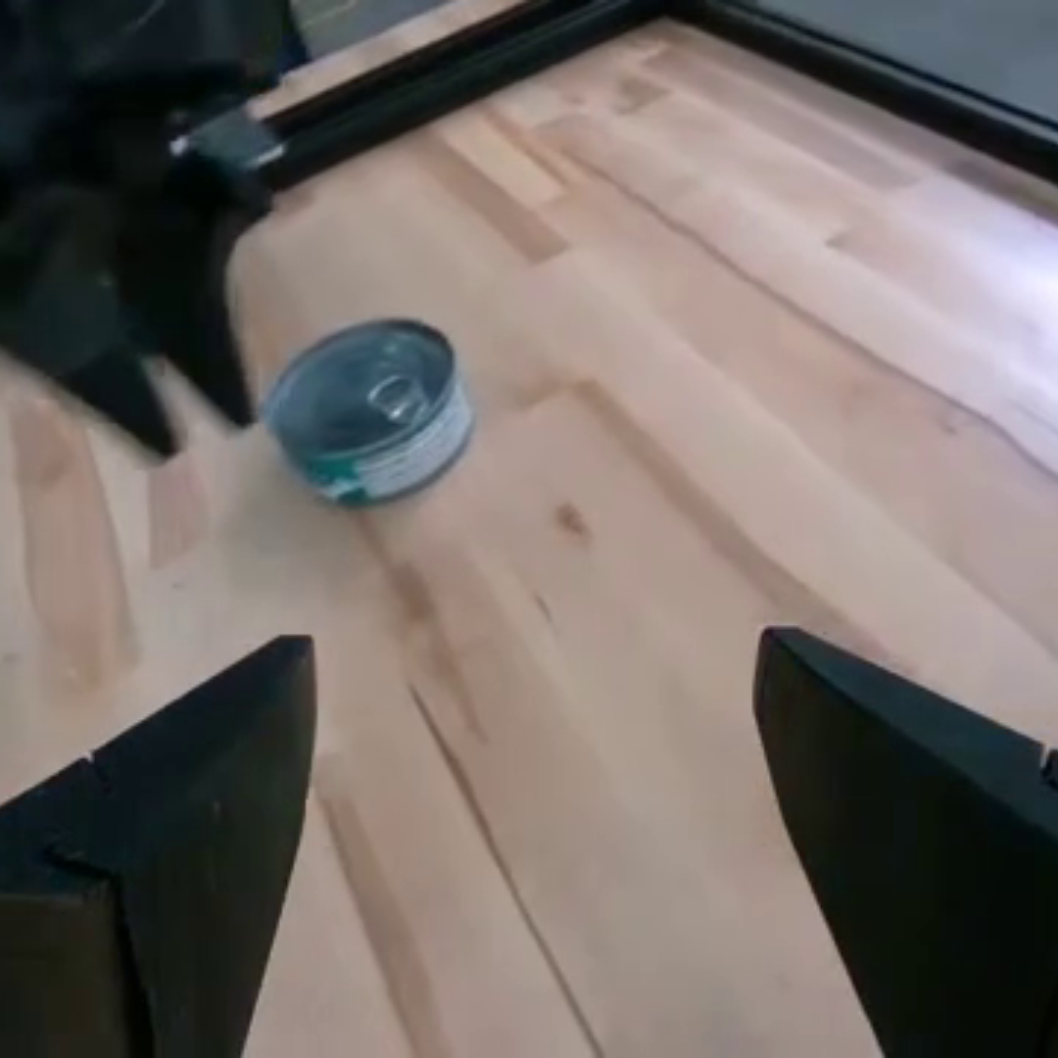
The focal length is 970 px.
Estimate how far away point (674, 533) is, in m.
0.354
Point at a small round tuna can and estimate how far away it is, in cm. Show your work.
Pixel: (374, 409)
Edges: (287, 454), (461, 368)
Size in pixels = √((461 - 287)² + (454 - 368)²) = 194 px
Real size ≈ 7.8 cm
Distance from the camera = focal length × real size / size in pixels = 970 × 7.8 / 194 = 39.0 cm
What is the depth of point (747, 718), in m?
0.298
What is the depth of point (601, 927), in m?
0.268
